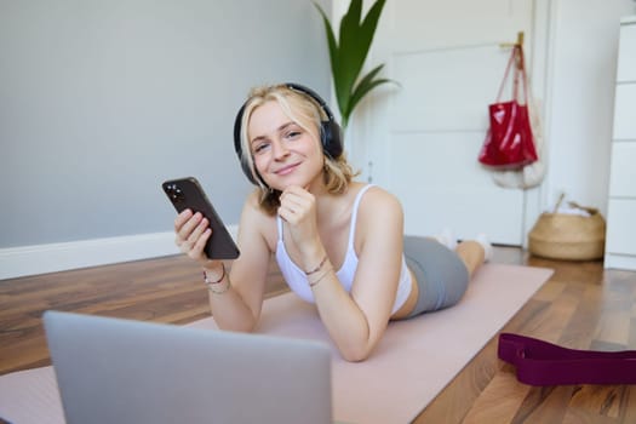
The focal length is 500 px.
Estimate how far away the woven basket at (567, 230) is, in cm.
251.0
